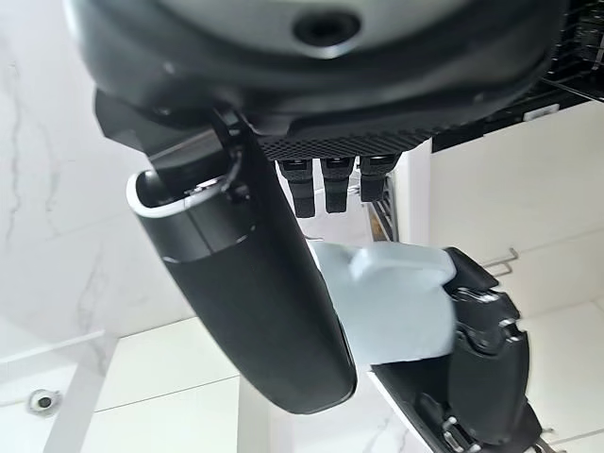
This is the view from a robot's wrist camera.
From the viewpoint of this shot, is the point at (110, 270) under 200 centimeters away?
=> yes
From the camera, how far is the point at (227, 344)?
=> 7.6 centimeters
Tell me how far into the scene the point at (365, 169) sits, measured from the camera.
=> 15.1 centimeters
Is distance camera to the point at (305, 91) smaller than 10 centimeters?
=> yes
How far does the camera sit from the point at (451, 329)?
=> 17.6 centimeters
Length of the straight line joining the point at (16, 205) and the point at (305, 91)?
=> 113.6 centimeters
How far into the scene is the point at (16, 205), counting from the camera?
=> 81.3 centimeters
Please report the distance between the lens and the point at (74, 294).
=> 102.6 centimeters
